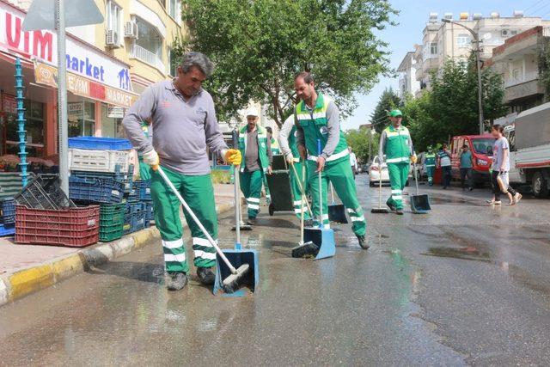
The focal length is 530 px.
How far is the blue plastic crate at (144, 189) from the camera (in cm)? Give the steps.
Opposite edges: (142, 180), (143, 201)
Actual span ≈ 31.7 cm
Span in the image = sqrt((143 - 142)^2 + (201 - 180)^2) = 21 px
Distance = focal length * actual span / span in the image = 530 * 31.7 / 21 = 800.0 cm
